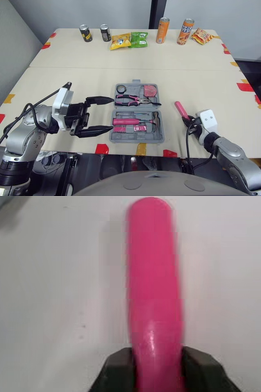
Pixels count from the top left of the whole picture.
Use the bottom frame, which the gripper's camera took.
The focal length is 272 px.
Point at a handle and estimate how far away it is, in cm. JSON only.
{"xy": [153, 304], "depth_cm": 9.6}
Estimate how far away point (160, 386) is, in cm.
8.5
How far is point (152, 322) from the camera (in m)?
0.093
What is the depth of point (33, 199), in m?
0.137
